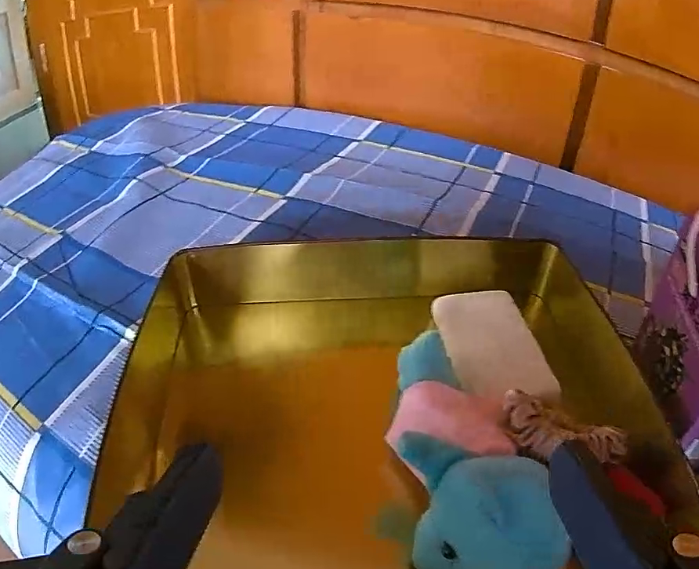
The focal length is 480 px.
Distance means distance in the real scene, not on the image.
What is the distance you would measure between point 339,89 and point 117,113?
1.206 ft

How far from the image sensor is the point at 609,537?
7.1 cm

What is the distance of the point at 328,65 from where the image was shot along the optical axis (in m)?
0.615

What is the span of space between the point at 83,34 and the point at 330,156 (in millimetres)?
1290

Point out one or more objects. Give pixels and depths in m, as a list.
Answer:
- bed [92, 202]: 0.464 m

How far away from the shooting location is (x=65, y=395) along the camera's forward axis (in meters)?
0.273

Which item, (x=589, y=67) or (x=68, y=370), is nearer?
(x=68, y=370)

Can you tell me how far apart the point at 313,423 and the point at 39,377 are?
0.200 m

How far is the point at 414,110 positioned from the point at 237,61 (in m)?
0.295

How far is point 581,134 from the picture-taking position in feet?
1.671

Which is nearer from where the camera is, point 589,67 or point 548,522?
point 548,522

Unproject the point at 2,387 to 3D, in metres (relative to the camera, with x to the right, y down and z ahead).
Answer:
(-0.252, 0.069, 0.276)

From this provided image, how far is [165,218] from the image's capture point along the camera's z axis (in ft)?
1.428

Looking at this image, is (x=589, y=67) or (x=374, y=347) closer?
(x=374, y=347)

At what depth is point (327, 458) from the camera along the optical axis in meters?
0.250

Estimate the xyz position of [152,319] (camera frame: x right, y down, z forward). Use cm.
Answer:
(-11.8, 2.0, 27.0)

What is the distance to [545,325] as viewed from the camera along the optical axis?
1.068 feet

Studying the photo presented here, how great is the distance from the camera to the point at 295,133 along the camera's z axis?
23.08 inches
